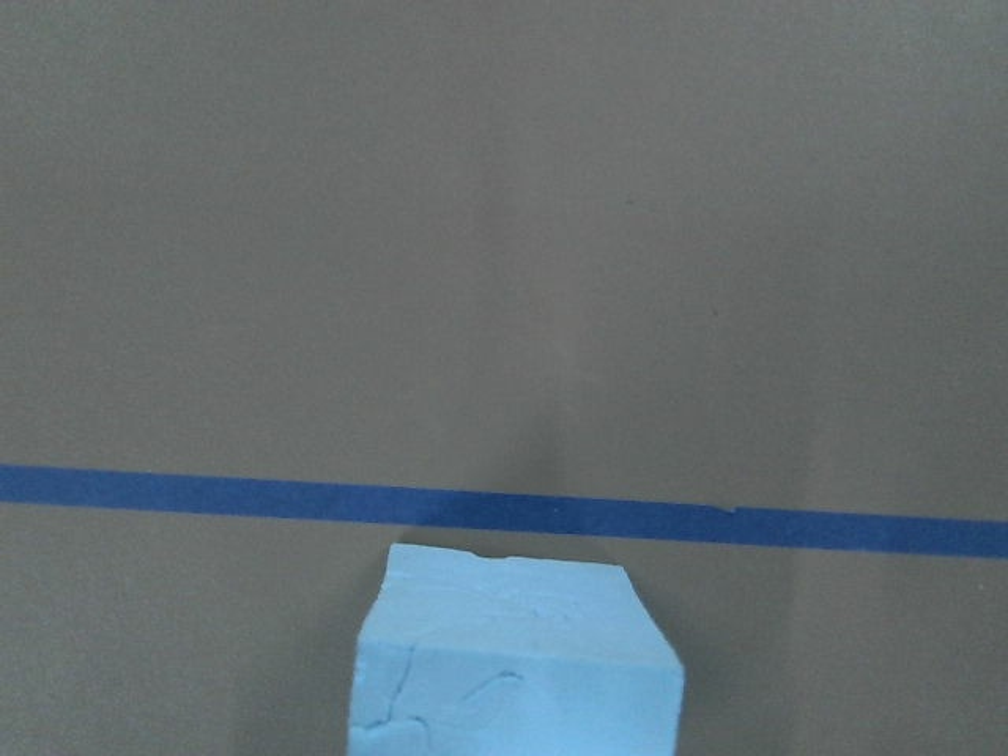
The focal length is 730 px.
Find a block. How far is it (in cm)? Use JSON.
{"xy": [515, 654], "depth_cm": 13.4}
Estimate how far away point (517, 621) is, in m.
0.15
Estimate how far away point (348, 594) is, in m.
0.19
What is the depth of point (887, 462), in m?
0.19
